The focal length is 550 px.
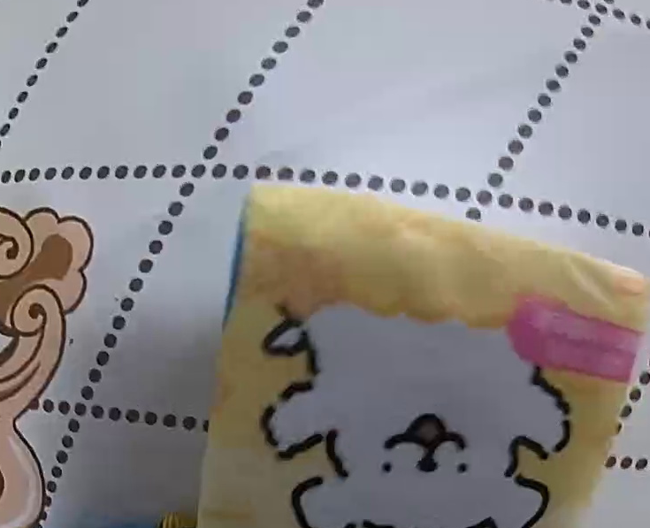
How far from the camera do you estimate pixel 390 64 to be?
119 mm

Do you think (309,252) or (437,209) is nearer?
(309,252)

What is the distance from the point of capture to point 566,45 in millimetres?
117

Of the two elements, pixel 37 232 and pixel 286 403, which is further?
pixel 37 232

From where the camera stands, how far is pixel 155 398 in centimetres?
11.9

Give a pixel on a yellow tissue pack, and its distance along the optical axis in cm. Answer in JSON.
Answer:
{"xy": [409, 452], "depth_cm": 6.8}

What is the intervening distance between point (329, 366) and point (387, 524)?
0.024 m

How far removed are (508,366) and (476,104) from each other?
72 mm

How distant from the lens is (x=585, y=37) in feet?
0.384

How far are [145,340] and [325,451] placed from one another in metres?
0.066

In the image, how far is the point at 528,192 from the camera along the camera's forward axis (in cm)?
11.6

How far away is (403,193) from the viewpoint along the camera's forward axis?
11.8 centimetres

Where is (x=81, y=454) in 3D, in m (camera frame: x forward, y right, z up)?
(0.119, -0.061, -0.044)

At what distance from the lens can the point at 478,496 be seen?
6.8 cm

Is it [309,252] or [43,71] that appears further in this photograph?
[43,71]

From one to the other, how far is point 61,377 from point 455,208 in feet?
0.327

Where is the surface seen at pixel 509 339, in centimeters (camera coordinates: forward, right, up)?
(6.6, 2.3, -0.9)

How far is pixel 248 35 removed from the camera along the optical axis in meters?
0.121
